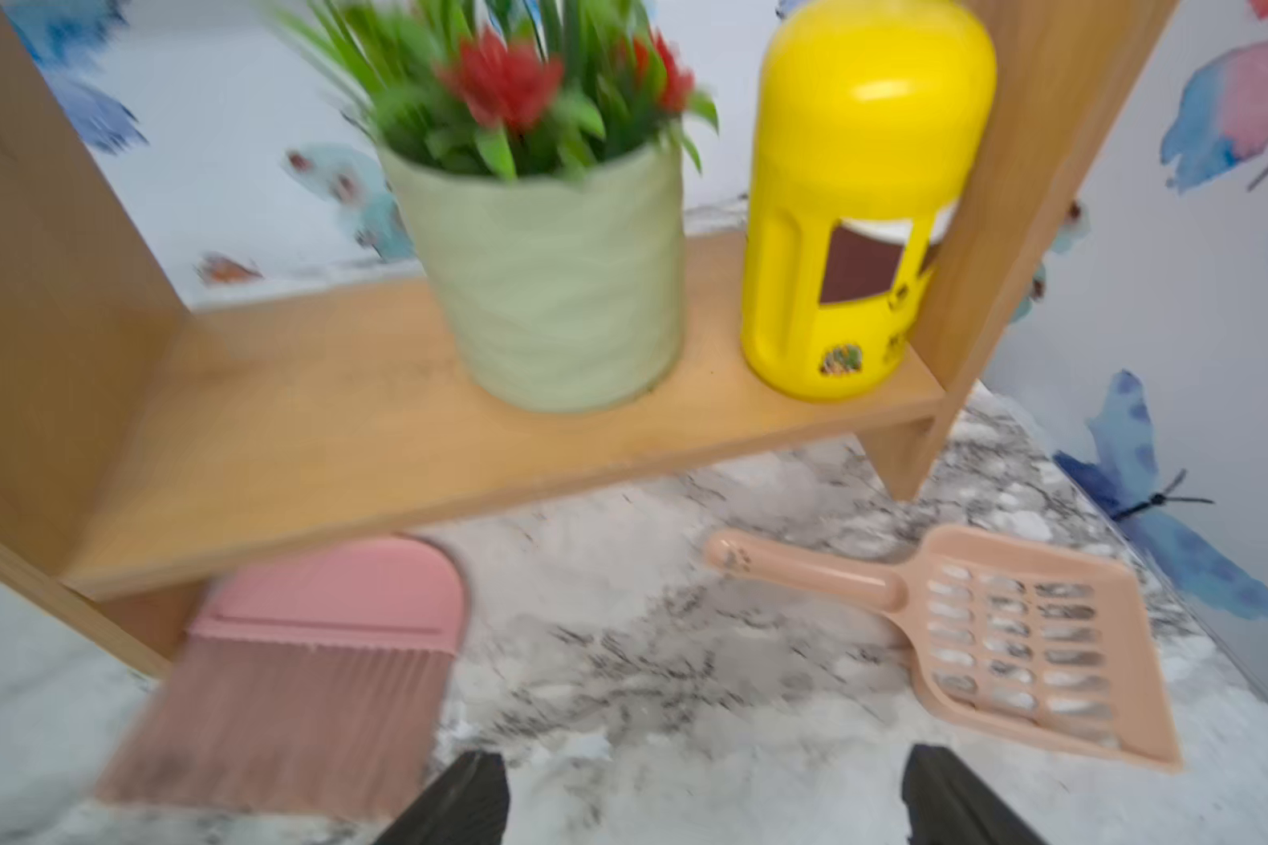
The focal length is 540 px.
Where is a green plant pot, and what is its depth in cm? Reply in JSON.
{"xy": [554, 262], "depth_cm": 17.3}
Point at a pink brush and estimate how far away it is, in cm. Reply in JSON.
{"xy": [292, 717], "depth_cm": 21.7}
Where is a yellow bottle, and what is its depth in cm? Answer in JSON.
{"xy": [880, 71], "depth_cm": 15.1}
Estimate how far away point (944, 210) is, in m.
0.179
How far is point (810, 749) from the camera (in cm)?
21.9
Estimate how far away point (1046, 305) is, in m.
0.361
